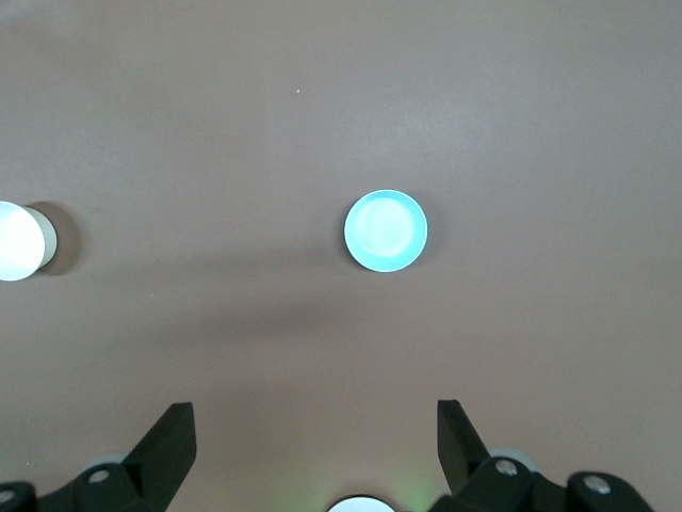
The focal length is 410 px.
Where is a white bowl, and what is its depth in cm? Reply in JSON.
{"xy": [18, 240], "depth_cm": 59.6}
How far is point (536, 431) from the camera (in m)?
0.693
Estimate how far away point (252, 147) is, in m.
0.622
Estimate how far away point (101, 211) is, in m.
0.646
